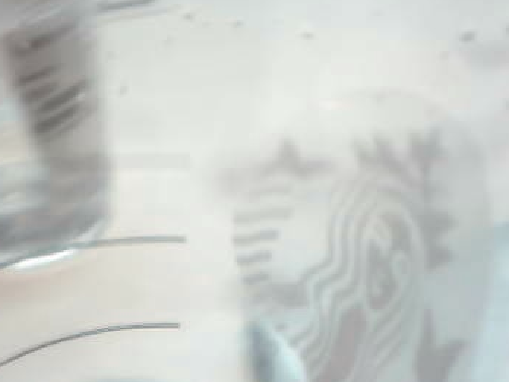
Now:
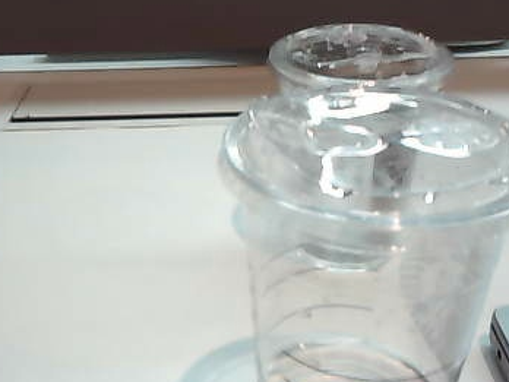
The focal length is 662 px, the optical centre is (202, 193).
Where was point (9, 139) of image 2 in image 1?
out of view
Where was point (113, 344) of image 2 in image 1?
out of view
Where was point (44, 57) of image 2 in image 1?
out of view
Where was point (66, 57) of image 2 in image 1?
out of view
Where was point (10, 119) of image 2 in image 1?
out of view
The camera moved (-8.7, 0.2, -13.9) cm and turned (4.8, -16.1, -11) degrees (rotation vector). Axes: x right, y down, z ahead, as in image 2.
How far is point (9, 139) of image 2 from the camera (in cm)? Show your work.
Same point in image 1: out of view, so can't triangulate
Depth ≈ 56.8 cm
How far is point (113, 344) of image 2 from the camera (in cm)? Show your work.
Same point in image 1: out of view, so can't triangulate
Depth ≈ 34.5 cm
